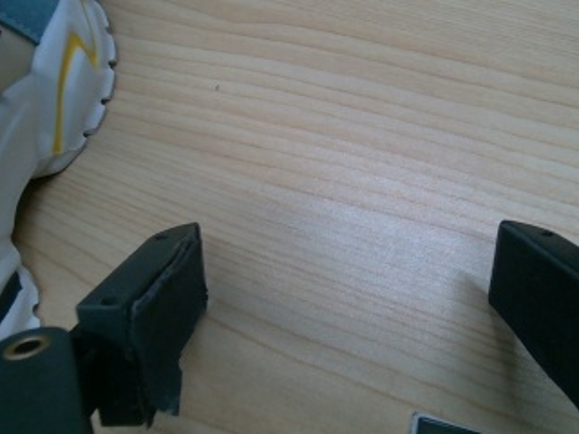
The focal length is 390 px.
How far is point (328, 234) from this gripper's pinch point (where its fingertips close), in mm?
6

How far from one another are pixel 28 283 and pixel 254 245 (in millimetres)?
61

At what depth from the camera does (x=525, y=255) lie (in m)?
0.075

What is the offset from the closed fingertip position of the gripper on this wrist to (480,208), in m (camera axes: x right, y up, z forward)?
(0.042, 0.009, 0.004)

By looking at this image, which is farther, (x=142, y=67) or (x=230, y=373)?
(x=142, y=67)

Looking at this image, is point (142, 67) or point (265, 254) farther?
point (142, 67)

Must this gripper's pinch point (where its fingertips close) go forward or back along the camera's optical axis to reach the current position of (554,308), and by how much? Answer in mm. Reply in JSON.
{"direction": "back", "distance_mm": 44}

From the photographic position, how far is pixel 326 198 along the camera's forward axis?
0.121 metres

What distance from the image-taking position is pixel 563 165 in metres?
0.121

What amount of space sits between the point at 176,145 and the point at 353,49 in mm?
78

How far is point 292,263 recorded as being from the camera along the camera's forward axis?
0.112 meters

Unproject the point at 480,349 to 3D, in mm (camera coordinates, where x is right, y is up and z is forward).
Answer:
(49, -34, 97)

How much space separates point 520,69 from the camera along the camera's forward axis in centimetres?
14.3

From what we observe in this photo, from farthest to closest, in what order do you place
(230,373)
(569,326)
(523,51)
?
1. (523,51)
2. (230,373)
3. (569,326)

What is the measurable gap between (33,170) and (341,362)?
103 mm

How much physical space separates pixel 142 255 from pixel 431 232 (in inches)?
3.10

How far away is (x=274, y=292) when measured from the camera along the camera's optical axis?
0.108m

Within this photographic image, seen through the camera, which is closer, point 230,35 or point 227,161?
point 227,161

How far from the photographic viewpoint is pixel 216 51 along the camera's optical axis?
0.157 metres

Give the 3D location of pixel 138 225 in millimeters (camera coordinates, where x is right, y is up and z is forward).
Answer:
(-45, -2, 121)

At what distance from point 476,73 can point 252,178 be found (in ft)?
0.308

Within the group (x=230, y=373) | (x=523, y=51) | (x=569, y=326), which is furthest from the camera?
(x=523, y=51)

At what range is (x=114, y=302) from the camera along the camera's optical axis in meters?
0.063

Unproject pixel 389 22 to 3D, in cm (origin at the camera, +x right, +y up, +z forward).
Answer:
(4.2, 8.1, 16.0)

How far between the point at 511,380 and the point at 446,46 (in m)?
0.123

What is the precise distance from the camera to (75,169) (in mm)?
133

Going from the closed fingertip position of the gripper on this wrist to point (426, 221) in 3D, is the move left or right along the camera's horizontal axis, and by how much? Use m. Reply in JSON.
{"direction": "right", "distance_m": 0.024}
